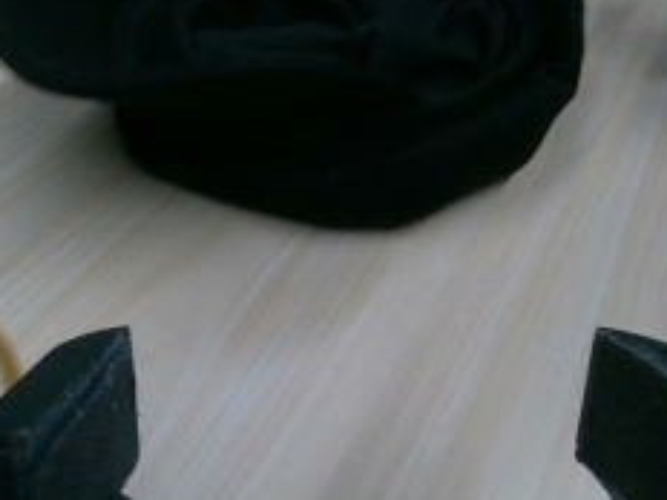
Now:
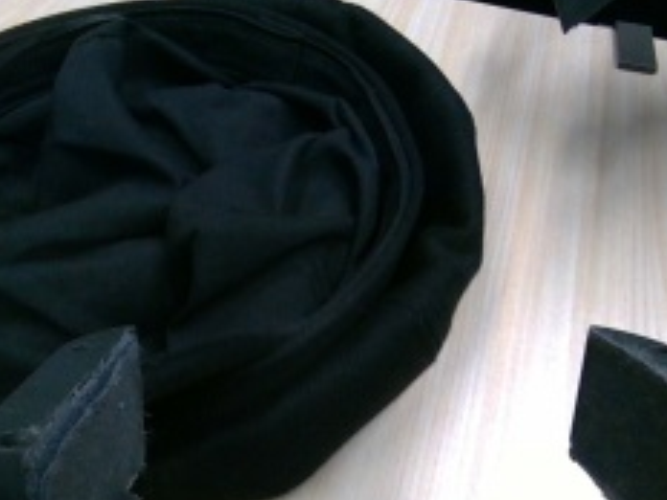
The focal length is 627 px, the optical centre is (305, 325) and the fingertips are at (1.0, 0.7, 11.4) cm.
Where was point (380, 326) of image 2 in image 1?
[494, 111]
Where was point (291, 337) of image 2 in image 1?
[428, 99]
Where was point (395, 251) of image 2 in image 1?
[513, 69]
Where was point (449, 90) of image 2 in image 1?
out of view
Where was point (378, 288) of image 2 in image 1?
[496, 89]
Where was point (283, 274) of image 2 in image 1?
[425, 82]
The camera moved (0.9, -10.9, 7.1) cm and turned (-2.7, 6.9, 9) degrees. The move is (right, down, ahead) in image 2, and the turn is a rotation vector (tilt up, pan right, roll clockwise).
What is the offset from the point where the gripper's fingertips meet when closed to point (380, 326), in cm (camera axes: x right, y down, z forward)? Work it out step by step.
Same point in image 1: (494, 111)
Lens distortion: small
Without the rotation = (494, 111) rotated by (2.7, -6.9, -9) degrees = (380, 62)
Shift in y = 62 - 326 = -264 px
Pixels from centre = 62 - 325 = -263 px
Depth = (focal length * move down - pixels from centre * move ahead) / shift = (627 * (-10.9) - (-263) * 7.1) / (-264) = (-6834.3 - (-1867.3)) / (-264) = -4967 / (-264) = 18.8 cm
Right of the camera = (x - centre x) * depth / focal length = (380 - 305) * 18.8 / 627 = 2.2 cm
Down from the camera = (y - centre y) * depth / focal length = (326 - 325) * 18.8 / 627 = 0.0 cm
From the fingertips = (right, down, depth) - fingertips = (2.2, 0.0, 18.8) - (1.0, 0.7, 11.4) = (1.2, -0.7, 7.4) cm
Between the fingers? no
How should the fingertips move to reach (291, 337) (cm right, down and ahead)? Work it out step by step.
Same point in image 1: (428, 99)
Lens distortion: small
Without the rotation = (428, 99) rotated by (2.7, -6.9, -9) degrees = (314, 57)
Shift in y = 57 - 337 = -280 px
Pixels from centre = 57 - 325 = -268 px
Depth = (focal length * move down - pixels from centre * move ahead) / shift = (627 * (-10.9) - (-268) * 7.1) / (-280) = (-6834.3 - (-1902.8)) / (-280) = -4931.5 / (-280) = 17.6 cm
Right of the camera = (x - centre x) * depth / focal length = (291 - 305) * 17.6 / 627 = -0.4 cm
Down from the camera = (y - centre y) * depth / focal length = (337 - 325) * 17.6 / 627 = 0.3 cm
From the fingertips = (right, down, depth) - fingertips = (-0.4, 0.3, 17.6) - (1.0, 0.7, 11.4) = (-1.4, -0.4, 6.2) cm
Between the fingers? no
